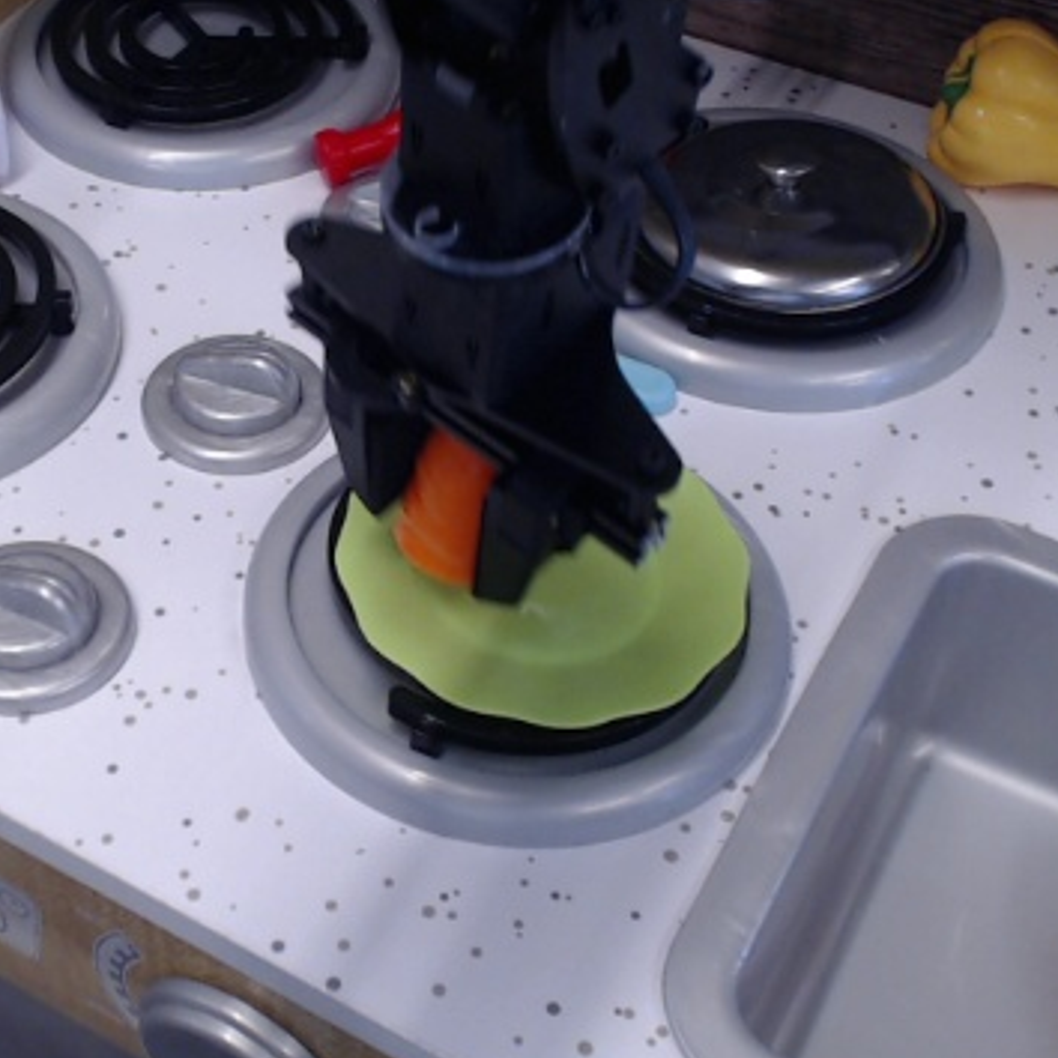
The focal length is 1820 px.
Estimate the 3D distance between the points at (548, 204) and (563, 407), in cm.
5.2
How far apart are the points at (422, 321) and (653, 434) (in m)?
0.051
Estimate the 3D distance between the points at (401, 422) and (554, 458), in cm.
5.9
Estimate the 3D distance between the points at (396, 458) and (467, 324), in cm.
8.4
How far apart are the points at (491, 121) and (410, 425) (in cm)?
13.0
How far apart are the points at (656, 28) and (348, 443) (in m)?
0.144
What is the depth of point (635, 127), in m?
0.318
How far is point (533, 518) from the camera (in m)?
0.376
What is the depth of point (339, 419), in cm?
41.2
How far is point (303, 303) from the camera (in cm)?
41.1
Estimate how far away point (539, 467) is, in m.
0.376
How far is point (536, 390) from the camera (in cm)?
37.0
